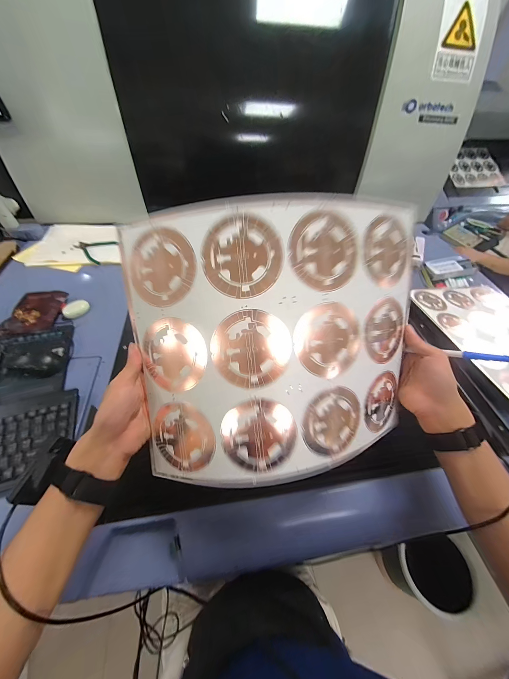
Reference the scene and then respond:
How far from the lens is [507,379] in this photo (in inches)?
20.44

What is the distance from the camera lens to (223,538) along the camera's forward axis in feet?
1.338

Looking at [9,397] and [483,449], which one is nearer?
[483,449]

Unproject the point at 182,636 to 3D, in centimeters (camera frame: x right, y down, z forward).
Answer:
(-13.7, 56.6, 46.2)

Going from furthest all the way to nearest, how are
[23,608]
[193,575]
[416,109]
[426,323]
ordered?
[416,109] > [426,323] > [193,575] > [23,608]

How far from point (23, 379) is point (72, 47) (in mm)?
863

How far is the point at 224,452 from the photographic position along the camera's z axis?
293 millimetres

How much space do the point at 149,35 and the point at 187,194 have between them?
400 millimetres

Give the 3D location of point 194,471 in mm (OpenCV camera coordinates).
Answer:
(-76, 166, 306)

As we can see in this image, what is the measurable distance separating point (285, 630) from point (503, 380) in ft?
2.076

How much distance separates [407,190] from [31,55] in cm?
120.3

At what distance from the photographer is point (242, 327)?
0.926 feet

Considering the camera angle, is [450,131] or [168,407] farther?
[450,131]

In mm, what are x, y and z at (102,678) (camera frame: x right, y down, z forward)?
(-510, 1135, 812)

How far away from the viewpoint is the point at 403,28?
2.395 ft

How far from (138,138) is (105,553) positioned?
108.9 cm

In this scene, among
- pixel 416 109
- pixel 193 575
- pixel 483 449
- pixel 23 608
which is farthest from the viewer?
pixel 416 109

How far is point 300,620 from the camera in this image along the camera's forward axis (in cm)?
40.9

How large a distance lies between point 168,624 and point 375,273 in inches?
29.81

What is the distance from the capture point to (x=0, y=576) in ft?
0.725

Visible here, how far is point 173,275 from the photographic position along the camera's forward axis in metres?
0.286

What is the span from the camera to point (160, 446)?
322 mm

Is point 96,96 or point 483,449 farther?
point 96,96
